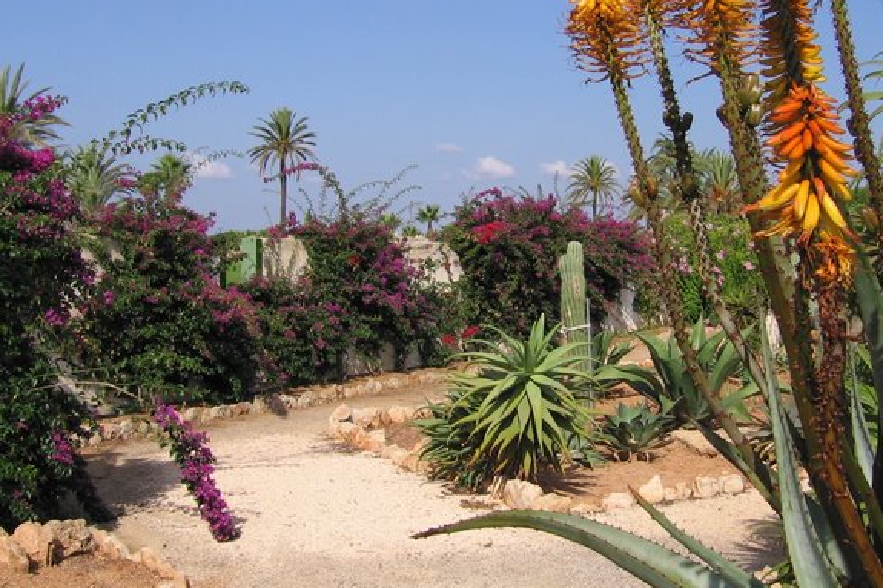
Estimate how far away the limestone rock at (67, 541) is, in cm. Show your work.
Endpoints: (42, 525), (88, 525)
Actual span ≈ 28.7 cm
Span in pixels = 88 - 42 = 46 px
Focal length ≈ 1090 px
Depth = focal length × actual span / span in pixels = 1090 × 28.7 / 46 = 680.1 cm
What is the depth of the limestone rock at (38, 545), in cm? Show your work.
Endpoints: (23, 523), (54, 564)
Actual span ≈ 30.8 cm
Span in pixels = √((54 - 23)² + (564 - 523)²) = 51 px
Depth = focal length × actual span / span in pixels = 1090 × 30.8 / 51 = 658.3 cm
